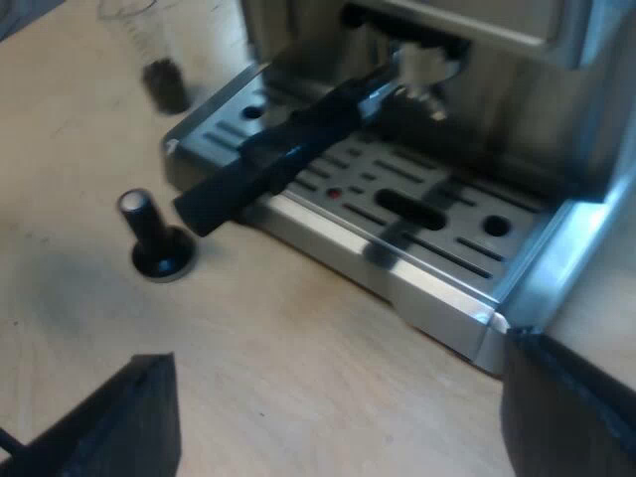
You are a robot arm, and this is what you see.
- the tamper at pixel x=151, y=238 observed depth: 45 centimeters.
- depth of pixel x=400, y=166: 45 centimeters.
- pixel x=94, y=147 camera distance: 58 centimeters.
